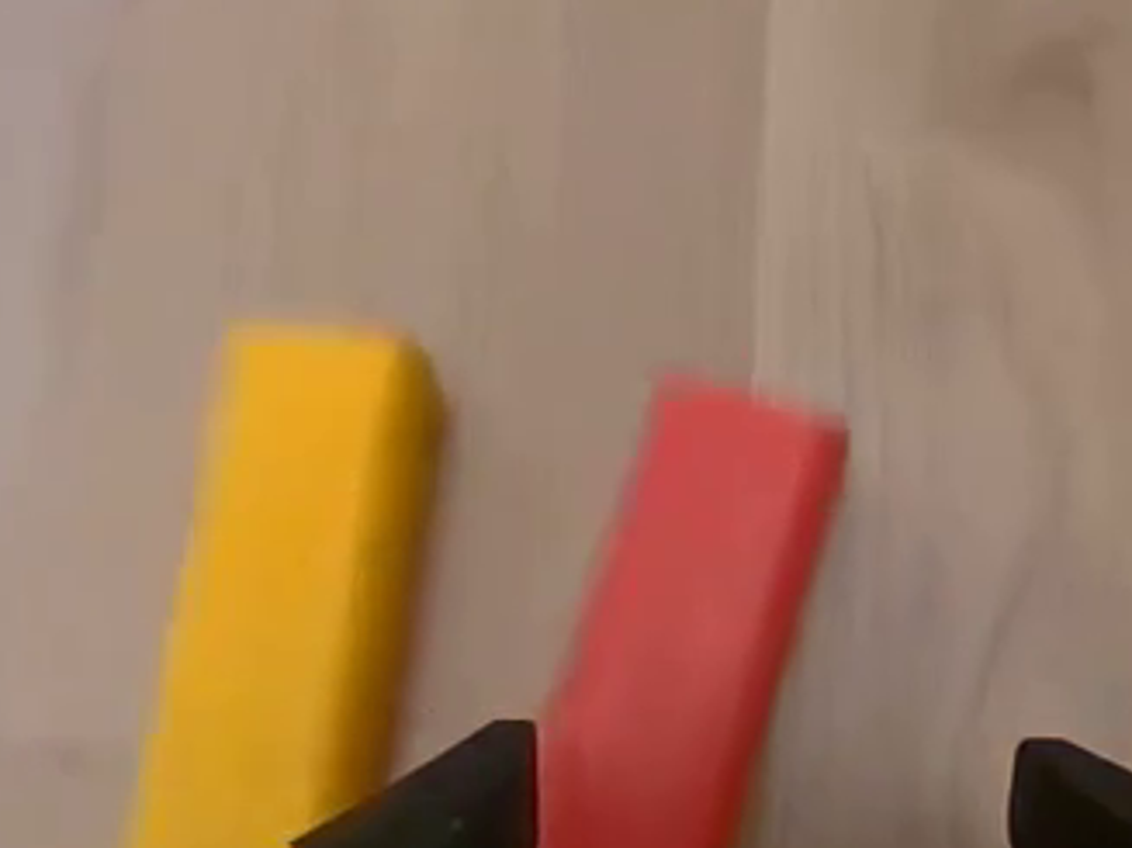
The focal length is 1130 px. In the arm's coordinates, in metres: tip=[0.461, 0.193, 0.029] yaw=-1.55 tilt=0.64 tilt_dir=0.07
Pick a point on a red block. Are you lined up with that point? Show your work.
Red block: pixel (676, 707)
Going straight down, the gripper lands at: (794, 816)
Offset right in the picture ≈ -0.014 m
Offset up in the picture ≈ 0.011 m
Picture right, in the arm's axes = (cos(yaw), sin(yaw)) = (cos(-1.55), sin(-1.55)) = (0.021, -1.000)
Picture up, in the arm's axes = (-sin(yaw), cos(yaw)) = (1.000, 0.021)
Move = offset right × picture right + offset up × picture up = -0.014 × (0.021, -1.000) + 0.011 × (1.000, 0.021) = (0.011, 0.014) m
Target = tip + move = (0.461, 0.193) + (0.011, 0.014) = (0.472, 0.207) m
Length of the move = √(0.011² + 0.014²) = 0.018 m
Lined up (within 0.02 m)? 0.018 < 0.02, so yes
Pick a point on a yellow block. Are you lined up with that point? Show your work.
Yellow block: pixel (278, 666)
Going straight down, the gripper lands at: (794, 816)
Offset right in the picture ≈ -0.059 m
Offset up in the picture ≈ 0.015 m
Picture right, in the arm's axes = (cos(yaw), sin(yaw)) = (cos(-1.55), sin(-1.55)) = (0.021, -1.000)
Picture up, in the arm's axes = (-sin(yaw), cos(yaw)) = (1.000, 0.021)
Move = offset right × picture right + offset up × picture up = -0.059 × (0.021, -1.000) + 0.015 × (1.000, 0.021) = (0.014, 0.059) m
Target = tip + move = (0.461, 0.193) + (0.014, 0.059) = (0.475, 0.252) m
Length of the move = √(0.014² + 0.059²) = 0.061 m
Lined up (within 0.02 m)? 0.061 ≥ 0.02, so no
